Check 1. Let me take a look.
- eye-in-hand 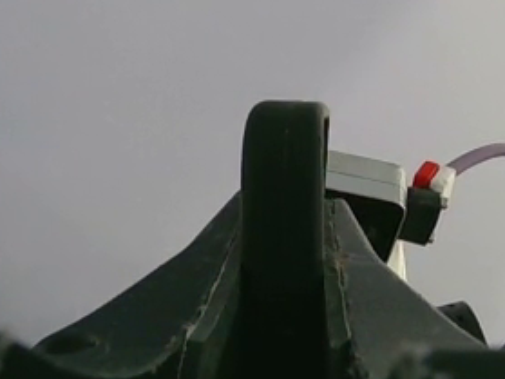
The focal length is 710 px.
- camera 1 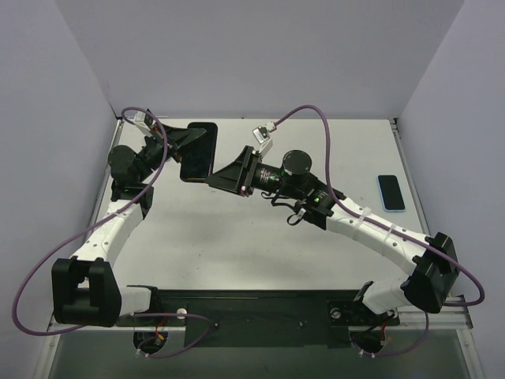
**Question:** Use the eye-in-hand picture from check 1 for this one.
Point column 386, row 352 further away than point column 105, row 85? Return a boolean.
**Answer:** false

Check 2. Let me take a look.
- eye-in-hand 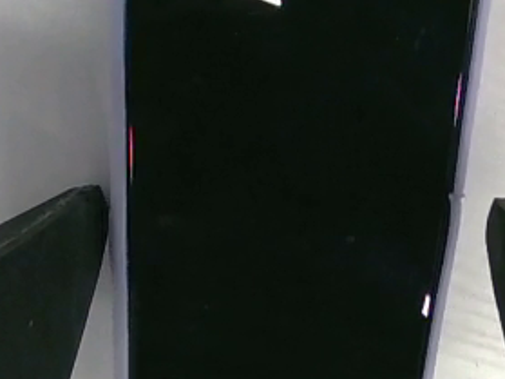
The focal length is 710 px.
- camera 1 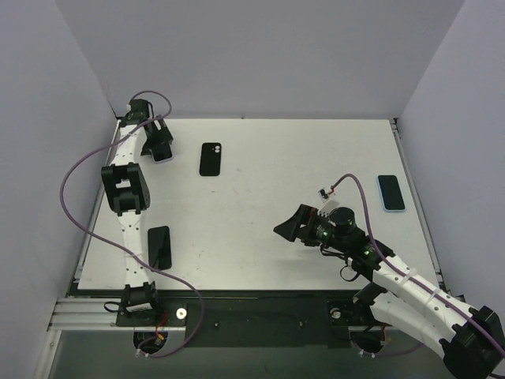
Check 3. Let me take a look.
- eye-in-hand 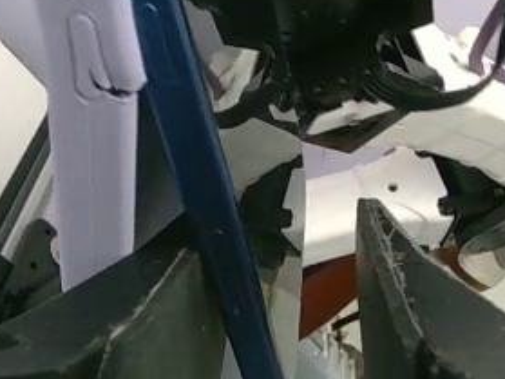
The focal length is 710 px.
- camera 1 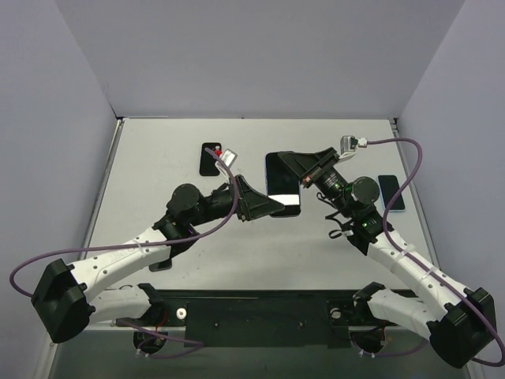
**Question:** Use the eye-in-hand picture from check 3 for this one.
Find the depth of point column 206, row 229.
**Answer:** 12.0 centimetres

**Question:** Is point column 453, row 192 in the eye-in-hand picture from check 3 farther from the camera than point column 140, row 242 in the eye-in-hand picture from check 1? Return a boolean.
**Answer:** false

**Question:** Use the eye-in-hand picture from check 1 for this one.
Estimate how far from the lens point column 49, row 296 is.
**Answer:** 91.7 centimetres

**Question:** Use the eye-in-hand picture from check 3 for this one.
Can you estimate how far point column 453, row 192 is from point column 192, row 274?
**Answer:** 41.3 centimetres

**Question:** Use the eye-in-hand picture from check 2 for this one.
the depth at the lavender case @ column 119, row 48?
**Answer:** 13.7 centimetres

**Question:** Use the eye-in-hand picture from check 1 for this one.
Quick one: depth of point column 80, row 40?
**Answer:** 85.3 centimetres

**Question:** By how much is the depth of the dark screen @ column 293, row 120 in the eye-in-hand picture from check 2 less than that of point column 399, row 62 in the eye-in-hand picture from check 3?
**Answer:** 15.8 centimetres

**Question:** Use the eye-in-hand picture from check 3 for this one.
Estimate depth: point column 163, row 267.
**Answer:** 10.4 centimetres

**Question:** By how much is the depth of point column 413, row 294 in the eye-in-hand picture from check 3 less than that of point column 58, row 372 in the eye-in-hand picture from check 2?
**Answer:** 4.3 centimetres

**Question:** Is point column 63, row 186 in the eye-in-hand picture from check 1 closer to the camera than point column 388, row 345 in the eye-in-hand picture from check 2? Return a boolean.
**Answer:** false

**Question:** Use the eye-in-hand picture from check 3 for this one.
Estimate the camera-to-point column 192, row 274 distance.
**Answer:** 10.1 centimetres

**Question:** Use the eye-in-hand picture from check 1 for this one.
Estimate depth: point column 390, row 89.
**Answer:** 91.1 centimetres

